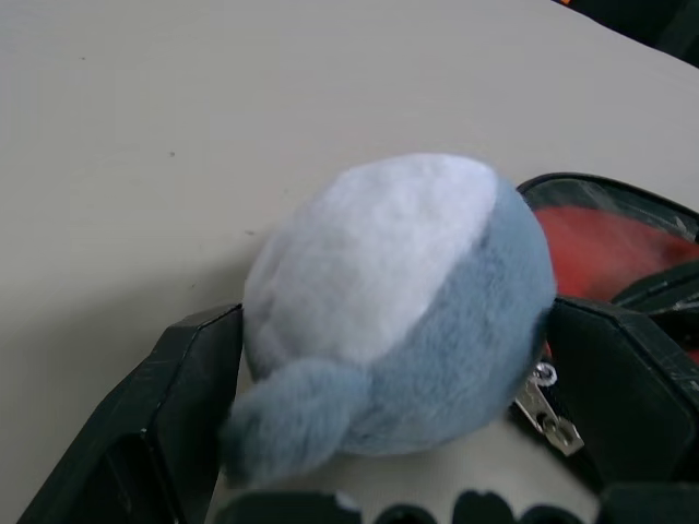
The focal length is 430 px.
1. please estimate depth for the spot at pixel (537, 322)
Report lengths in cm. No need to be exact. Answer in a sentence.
The distance from the camera to the spot at pixel (537, 322) is 9 cm.
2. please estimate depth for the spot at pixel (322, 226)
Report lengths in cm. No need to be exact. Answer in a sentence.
The distance from the camera to the spot at pixel (322, 226) is 8 cm.
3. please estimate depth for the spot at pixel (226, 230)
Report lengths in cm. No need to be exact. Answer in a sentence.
The distance from the camera to the spot at pixel (226, 230) is 15 cm.
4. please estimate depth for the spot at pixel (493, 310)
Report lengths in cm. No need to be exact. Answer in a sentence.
The distance from the camera to the spot at pixel (493, 310) is 8 cm.
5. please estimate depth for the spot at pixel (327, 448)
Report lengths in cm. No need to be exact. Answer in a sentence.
The distance from the camera to the spot at pixel (327, 448) is 7 cm.
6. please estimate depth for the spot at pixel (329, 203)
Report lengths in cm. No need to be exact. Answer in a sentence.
The distance from the camera to the spot at pixel (329, 203) is 9 cm.
